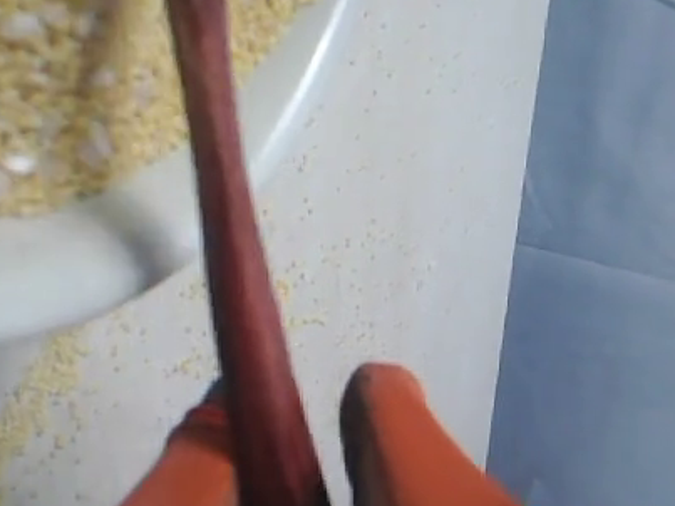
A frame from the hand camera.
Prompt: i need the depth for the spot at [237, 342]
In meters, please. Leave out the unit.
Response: 0.092

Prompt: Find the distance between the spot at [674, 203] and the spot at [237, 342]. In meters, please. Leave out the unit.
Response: 0.520

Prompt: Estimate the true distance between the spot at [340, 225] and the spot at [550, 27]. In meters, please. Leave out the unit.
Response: 0.339

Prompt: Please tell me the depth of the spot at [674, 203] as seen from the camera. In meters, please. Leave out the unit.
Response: 0.556

